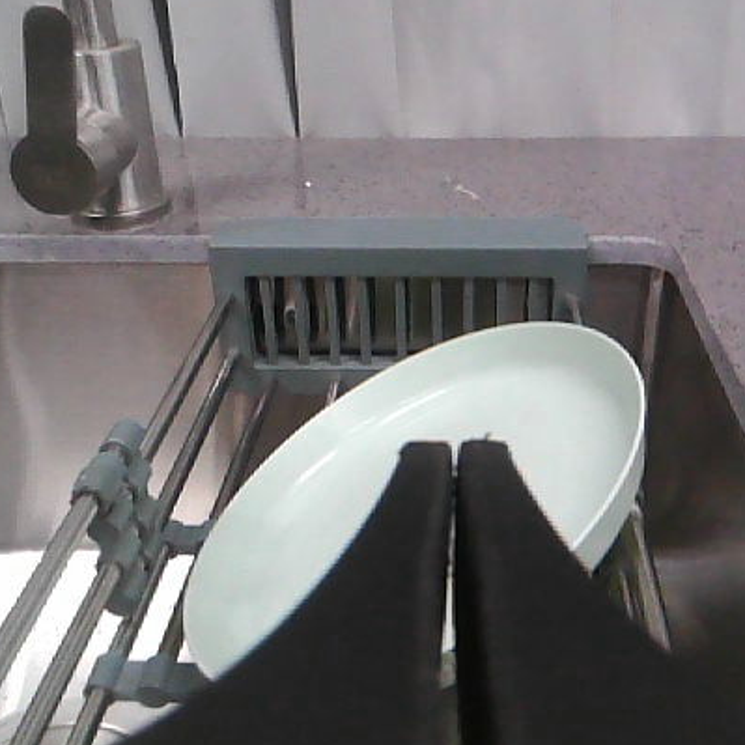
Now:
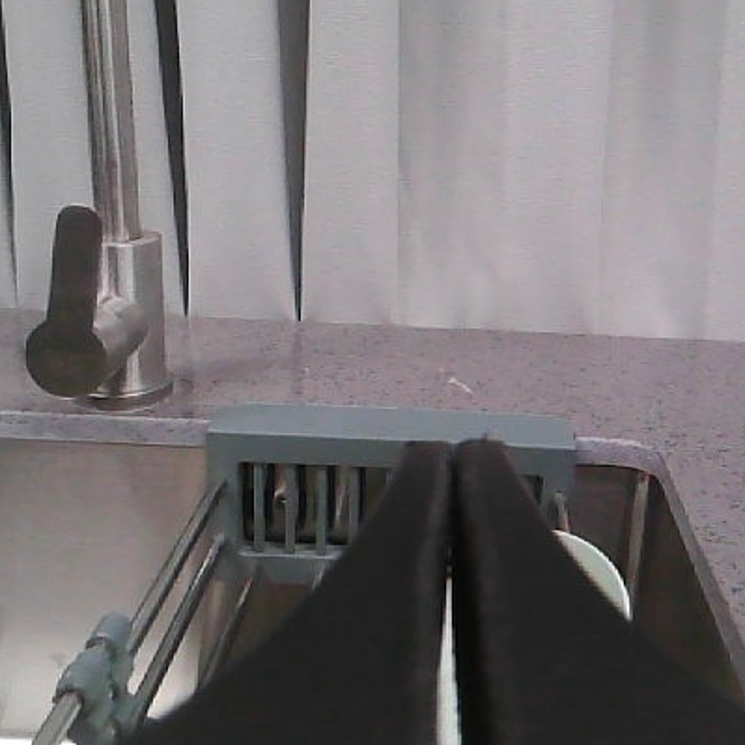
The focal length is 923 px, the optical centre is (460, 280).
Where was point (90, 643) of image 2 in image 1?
[104, 448]
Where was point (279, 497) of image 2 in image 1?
[289, 312]
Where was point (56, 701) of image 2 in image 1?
[73, 502]
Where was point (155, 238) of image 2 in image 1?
[134, 45]
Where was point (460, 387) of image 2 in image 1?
[467, 194]
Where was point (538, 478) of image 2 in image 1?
[550, 281]
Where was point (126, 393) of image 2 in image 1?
[122, 211]
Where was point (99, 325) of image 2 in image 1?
[84, 139]
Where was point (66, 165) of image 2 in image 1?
out of view
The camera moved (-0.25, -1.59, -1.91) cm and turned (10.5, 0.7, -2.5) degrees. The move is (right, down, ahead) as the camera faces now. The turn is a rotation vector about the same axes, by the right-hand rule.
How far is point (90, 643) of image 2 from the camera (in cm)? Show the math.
Match in image 1: (104, 448)
Lens distortion: small
Corrected for the turn = (104, 448) rotated by (-10.5, -0.7, 2.5) degrees = (61, 615)
Disparity in x = 61 − 90 = -29 px
Pixels from centre = 61 − 460 = -399 px
Depth = (focal length × move right − pixels from centre × move ahead) / disparity = (923 × (-0.25) − (-399) × (-1.91)) / (-29) = (-230.75 − 762.09) / (-29) = -992.84 / (-29) = 34.2 cm
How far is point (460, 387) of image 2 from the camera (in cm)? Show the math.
Match in image 1: (467, 194)
Lens distortion: small
Corrected for the turn = (467, 194) rotated by (-10.5, -0.7, 2.5) degrees = (456, 364)
Disparity in y = 364 − 387 = -23 px
Pixels from centre = 364 − 280 = 84 px
Depth = (focal length × move down − pixels from centre × move ahead) / disparity = (923 × (-1.59) − 84 × (-1.91)) / (-23) = (-1467.57 − (-160.44)) / (-23) = -1307.13 / (-23) = 56.8 cm
